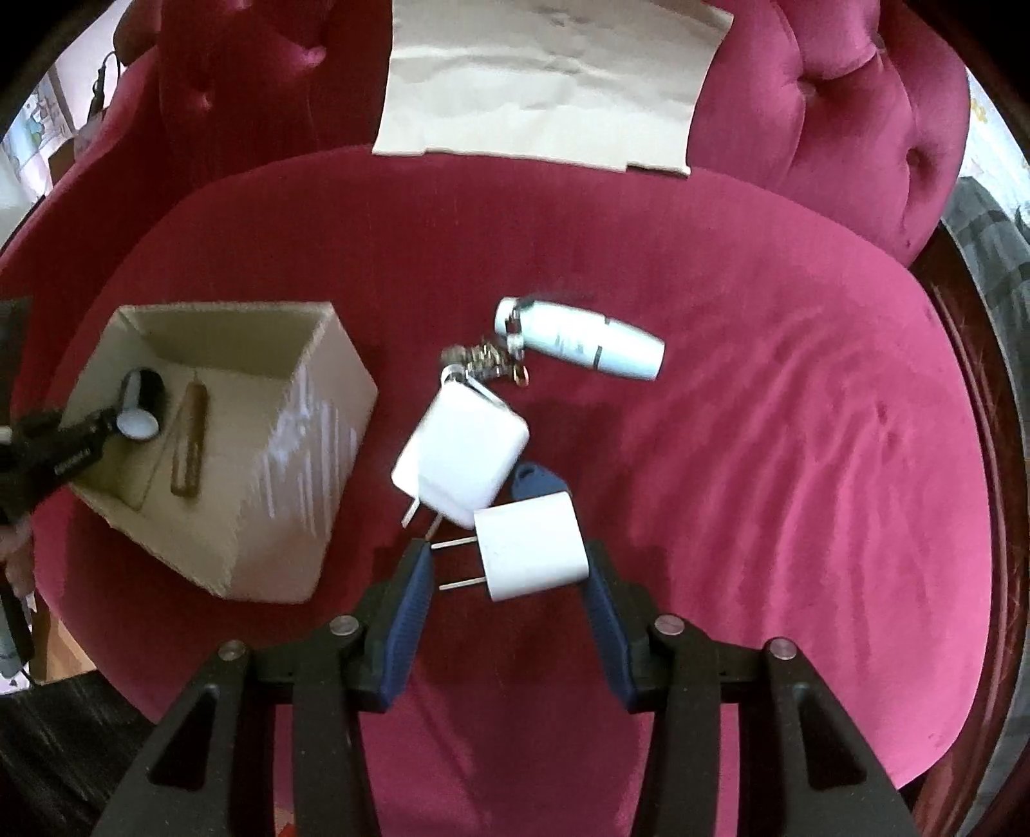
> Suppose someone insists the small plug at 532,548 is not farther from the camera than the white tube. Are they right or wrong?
Right.
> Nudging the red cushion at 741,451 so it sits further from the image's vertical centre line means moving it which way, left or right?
Right.
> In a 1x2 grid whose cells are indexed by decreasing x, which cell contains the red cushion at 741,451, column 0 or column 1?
Column 0.
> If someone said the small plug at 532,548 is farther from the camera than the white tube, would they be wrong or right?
Wrong.
